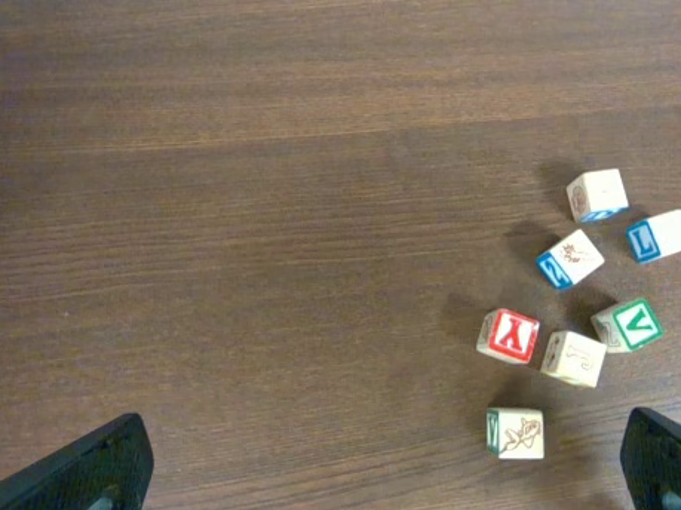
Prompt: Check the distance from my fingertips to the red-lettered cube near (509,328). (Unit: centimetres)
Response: about 25 cm

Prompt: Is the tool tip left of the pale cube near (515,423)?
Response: yes

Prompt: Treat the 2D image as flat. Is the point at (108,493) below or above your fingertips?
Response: below

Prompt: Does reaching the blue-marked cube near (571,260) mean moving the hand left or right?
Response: right

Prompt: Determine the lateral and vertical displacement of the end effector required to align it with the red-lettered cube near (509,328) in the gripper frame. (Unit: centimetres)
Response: right by 8 cm; down by 11 cm

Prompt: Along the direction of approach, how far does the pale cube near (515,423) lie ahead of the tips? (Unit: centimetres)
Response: about 17 cm

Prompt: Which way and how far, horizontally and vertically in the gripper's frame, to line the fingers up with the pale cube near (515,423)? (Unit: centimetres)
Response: right by 8 cm; down by 16 cm

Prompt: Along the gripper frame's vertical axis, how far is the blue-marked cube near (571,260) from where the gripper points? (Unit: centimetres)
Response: down by 8 cm

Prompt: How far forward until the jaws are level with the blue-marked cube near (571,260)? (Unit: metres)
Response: about 0.24 m

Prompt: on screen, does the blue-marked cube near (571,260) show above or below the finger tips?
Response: above

